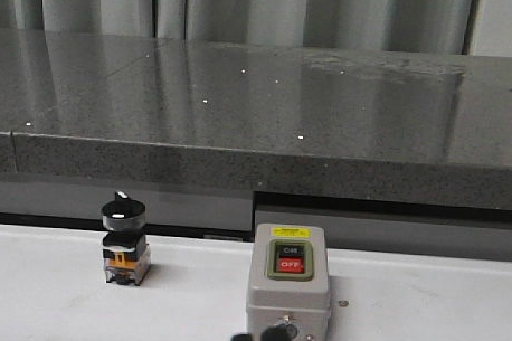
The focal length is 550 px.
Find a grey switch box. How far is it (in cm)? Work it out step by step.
Pixel: (288, 283)
Edges: (250, 282), (329, 287)
Size in pixels = √((329 - 250)² + (287 - 282)²) = 79 px
Real size ≈ 5.5 cm
Distance from the camera = focal length · real size / size in pixels = 550 · 5.5 / 79 = 38.3 cm
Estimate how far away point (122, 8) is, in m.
1.053
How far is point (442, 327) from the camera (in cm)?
42.9
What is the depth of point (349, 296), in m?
0.462
